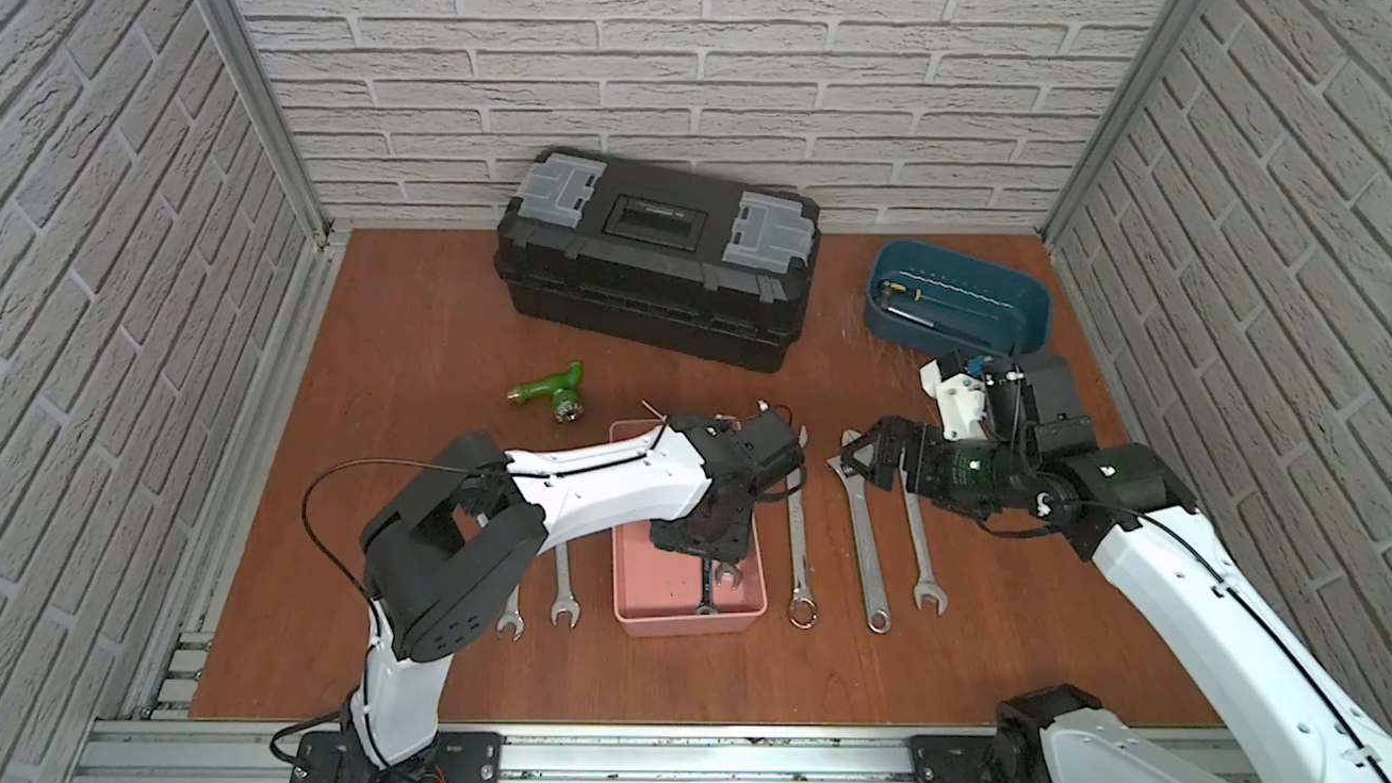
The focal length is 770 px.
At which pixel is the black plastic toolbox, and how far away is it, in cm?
(592, 245), 97.2 cm
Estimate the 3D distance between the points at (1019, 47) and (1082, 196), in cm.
28.5
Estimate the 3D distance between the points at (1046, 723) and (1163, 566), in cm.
24.3
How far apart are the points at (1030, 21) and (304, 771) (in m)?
1.192
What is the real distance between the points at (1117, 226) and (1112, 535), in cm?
74.8
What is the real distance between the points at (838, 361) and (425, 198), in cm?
68.6
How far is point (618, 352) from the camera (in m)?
1.078
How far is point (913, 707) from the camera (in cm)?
80.2
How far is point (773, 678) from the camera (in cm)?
81.9
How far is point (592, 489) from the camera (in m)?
0.541
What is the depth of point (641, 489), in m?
0.571
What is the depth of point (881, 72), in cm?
105.9
